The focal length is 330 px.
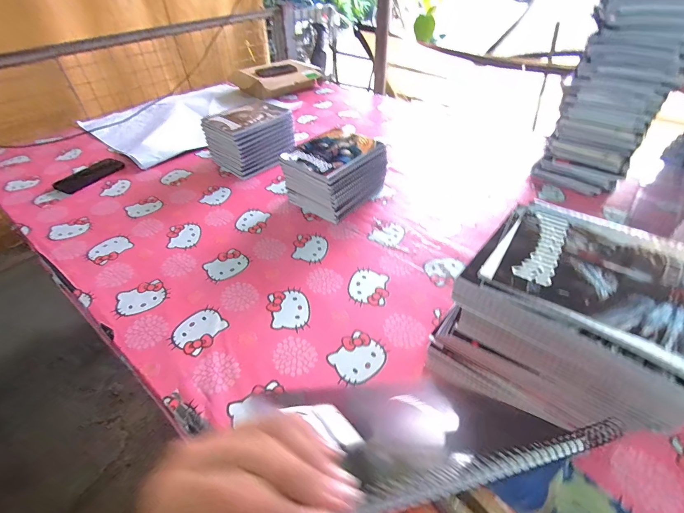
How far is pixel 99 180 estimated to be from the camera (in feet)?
2.967

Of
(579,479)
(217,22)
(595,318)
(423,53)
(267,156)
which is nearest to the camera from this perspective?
(595,318)

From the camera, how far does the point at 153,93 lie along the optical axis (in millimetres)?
1348

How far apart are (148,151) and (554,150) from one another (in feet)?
3.826

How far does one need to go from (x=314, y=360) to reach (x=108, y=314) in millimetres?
366

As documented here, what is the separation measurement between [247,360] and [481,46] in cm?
243.5

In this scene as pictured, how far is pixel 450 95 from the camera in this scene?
175.1 cm

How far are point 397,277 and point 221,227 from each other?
0.402 m

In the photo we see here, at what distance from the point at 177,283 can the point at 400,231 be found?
0.456m

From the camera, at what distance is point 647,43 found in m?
0.636

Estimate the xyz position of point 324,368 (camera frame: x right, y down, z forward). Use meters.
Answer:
(-0.026, 0.164, 0.481)

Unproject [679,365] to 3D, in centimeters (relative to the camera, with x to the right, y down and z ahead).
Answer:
(24.7, 8.0, 24.0)

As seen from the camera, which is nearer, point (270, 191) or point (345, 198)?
point (345, 198)

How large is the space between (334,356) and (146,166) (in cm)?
82.0

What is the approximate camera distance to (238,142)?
2.730 feet

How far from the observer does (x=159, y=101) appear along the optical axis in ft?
4.116

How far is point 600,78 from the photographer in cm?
69.8

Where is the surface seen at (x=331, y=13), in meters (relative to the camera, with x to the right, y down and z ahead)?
(-0.063, -1.403, 1.900)

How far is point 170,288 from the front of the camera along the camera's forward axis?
603 mm

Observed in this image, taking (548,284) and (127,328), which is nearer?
(548,284)

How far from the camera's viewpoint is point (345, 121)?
47.19 inches

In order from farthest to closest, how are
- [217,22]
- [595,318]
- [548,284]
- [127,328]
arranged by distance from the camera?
[217,22] → [127,328] → [548,284] → [595,318]

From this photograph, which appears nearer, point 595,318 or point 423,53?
point 595,318
